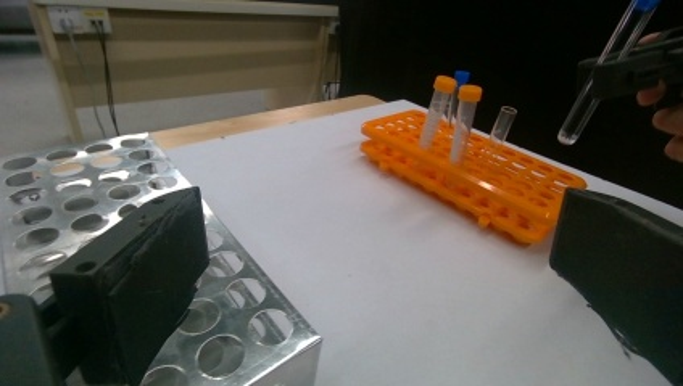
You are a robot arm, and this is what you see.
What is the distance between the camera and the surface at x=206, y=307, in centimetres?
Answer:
16.1 cm from the camera.
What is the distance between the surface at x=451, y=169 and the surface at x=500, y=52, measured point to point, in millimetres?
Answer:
959 mm
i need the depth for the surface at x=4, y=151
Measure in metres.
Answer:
I'd estimate 1.585 m.
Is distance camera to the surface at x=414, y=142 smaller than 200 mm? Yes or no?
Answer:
No
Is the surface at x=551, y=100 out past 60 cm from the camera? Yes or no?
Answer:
Yes
